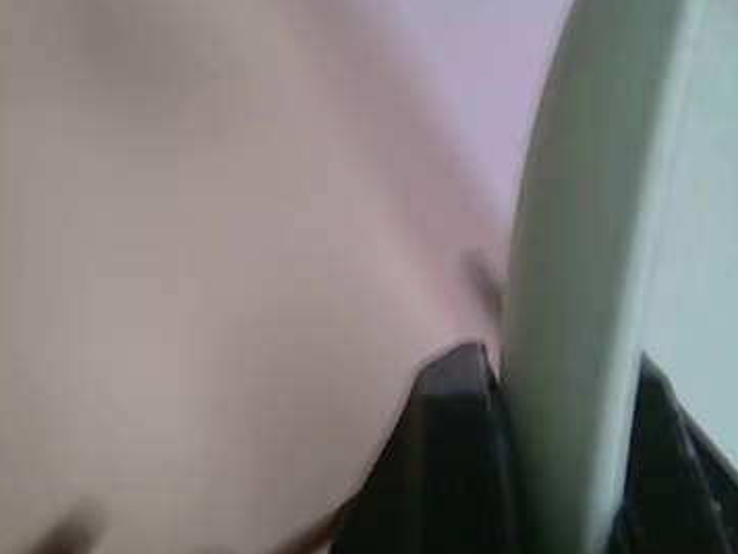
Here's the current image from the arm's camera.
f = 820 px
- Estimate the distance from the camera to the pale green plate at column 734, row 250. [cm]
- 18 centimeters
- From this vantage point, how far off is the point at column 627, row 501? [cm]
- 6 centimeters
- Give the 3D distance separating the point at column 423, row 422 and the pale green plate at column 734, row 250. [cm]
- 14 centimeters
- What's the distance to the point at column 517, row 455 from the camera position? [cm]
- 7 centimeters
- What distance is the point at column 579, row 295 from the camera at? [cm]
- 7 centimeters
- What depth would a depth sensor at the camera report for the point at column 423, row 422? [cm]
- 7 centimeters
